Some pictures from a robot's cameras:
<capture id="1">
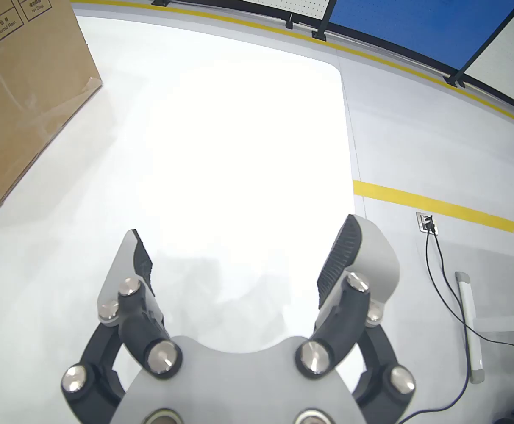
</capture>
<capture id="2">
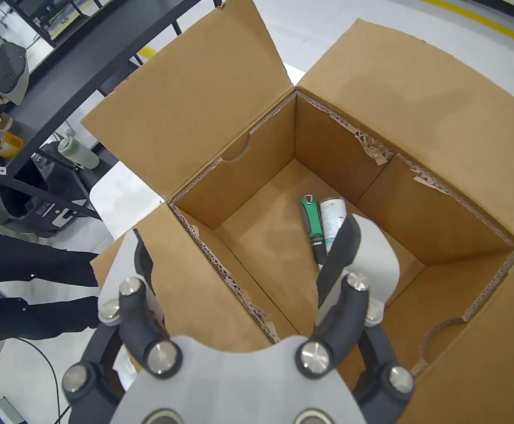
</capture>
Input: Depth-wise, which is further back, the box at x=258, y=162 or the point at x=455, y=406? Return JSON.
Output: {"value": "box at x=258, y=162"}
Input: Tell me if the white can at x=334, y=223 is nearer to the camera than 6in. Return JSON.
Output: {"value": false}
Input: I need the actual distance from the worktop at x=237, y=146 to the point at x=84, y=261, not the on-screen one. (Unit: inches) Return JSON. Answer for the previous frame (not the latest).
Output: {"value_in": 7.8}
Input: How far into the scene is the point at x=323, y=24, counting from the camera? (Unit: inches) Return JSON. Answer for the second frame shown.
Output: {"value_in": 57.3}
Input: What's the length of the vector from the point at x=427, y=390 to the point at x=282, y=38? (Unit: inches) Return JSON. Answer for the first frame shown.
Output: {"value_in": 96.0}
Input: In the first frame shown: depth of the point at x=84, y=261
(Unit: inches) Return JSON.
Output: {"value_in": 6.9}
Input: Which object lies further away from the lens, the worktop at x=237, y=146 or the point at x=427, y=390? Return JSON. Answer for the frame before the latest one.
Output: {"value": "point at x=427, y=390"}
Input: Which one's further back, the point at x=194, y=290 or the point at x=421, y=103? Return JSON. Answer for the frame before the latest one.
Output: {"value": "point at x=421, y=103"}
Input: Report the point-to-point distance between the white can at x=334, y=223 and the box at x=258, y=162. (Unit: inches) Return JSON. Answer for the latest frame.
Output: {"value_in": 6.1}
